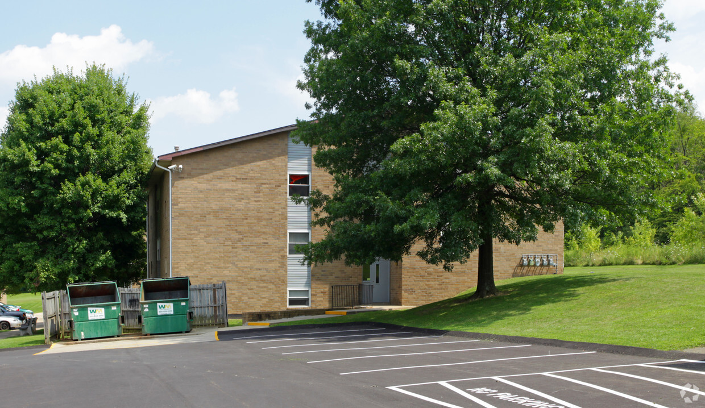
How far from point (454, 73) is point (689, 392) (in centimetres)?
1172

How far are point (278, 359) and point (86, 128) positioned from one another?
19.3 meters

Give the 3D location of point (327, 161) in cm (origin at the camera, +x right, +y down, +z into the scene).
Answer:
(-91, -154, 2047)

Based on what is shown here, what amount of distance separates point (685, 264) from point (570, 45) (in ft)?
41.8

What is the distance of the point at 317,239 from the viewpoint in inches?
1059

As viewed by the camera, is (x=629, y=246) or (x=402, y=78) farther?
(x=629, y=246)

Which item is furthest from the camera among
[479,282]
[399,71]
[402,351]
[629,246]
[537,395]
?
[629,246]

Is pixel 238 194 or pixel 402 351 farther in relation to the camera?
pixel 238 194

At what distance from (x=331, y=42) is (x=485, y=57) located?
18.9 feet

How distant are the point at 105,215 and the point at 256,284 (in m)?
8.46

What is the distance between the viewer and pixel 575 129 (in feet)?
55.6

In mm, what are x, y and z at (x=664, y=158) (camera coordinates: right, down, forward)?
(9981, -1444, 18234)

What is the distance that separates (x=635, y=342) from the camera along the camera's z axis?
442 inches

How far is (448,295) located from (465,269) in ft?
5.06

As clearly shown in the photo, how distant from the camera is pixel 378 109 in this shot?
60.2 ft

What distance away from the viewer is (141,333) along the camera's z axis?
20844mm

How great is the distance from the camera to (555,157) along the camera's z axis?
1532 cm

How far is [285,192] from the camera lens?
2670 cm

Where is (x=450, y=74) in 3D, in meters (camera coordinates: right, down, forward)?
(2.94, -3.89, 17.11)

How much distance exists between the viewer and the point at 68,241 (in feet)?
85.5

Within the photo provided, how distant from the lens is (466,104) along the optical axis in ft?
53.3

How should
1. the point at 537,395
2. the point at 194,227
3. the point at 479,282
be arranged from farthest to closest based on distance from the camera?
the point at 194,227, the point at 479,282, the point at 537,395

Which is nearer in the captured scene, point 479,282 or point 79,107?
point 479,282
